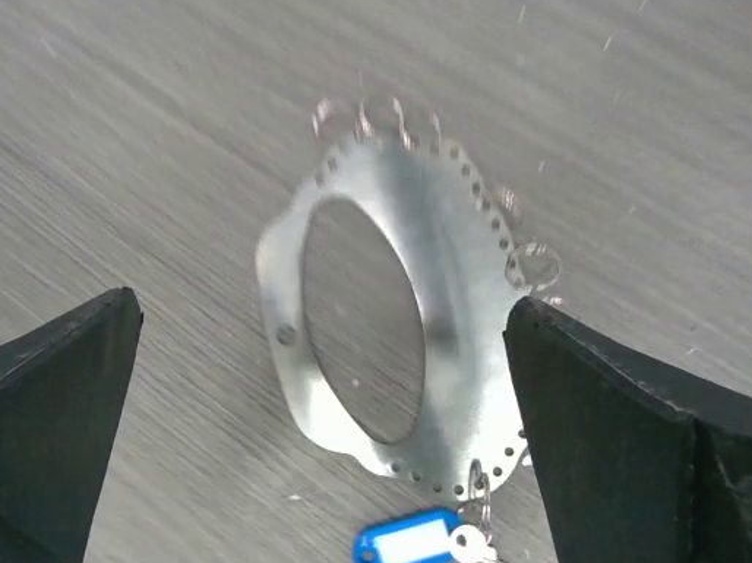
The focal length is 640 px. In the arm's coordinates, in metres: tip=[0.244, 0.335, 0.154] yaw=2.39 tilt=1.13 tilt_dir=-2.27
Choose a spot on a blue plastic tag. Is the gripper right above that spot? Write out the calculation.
Blue plastic tag: pixel (401, 547)
Going straight down, the gripper lands at: (361, 353)
Gap right in the image ≈ 0.016 m
Gap up in the image ≈ -0.081 m
Image right, in the arm's axes = (cos(yaw), sin(yaw)) = (cos(2.39), sin(2.39)) = (-0.731, 0.683)
Image up, in the arm's axes = (-sin(yaw), cos(yaw)) = (-0.683, -0.731)
Move = gap right × image right + gap up × image up = 0.016 × (-0.731, 0.683) + (-0.081) × (-0.683, -0.731) = (0.044, 0.070) m
New position = tip + move = (0.244, 0.335) + (0.044, 0.070) = (0.288, 0.405) m
Length of the move = √(0.044² + 0.070²) = 0.083 m
Lined up (within 0.02 m)? 0.083 ≥ 0.02, so no
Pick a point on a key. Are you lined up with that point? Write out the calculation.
Key: pixel (465, 544)
Going straight down, the gripper lands at: (361, 353)
Gap right in the image ≈ 0.043 m
Gap up in the image ≈ -0.079 m
Image right, in the arm's axes = (cos(yaw), sin(yaw)) = (cos(2.39), sin(2.39)) = (-0.731, 0.683)
Image up, in the arm's axes = (-sin(yaw), cos(yaw)) = (-0.683, -0.731)
Move = gap right × image right + gap up × image up = 0.043 × (-0.731, 0.683) + (-0.079) × (-0.683, -0.731) = (0.023, 0.087) m
New position = tip + move = (0.244, 0.335) + (0.023, 0.087) = (0.267, 0.422) m
Length of the move = √(0.023² + 0.087²) = 0.090 m
Lined up (within 0.02 m)? 0.090 ≥ 0.02, so no
